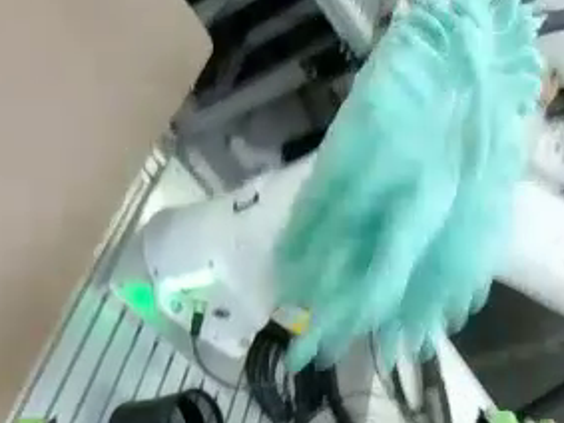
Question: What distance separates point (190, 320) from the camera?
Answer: roughly 84.8 centimeters

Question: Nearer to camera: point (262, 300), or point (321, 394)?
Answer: point (262, 300)

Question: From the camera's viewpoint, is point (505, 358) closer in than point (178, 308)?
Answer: no

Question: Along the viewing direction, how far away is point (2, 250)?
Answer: roughly 53.3 centimeters

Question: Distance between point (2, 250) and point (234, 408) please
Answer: roughly 47.0 centimeters

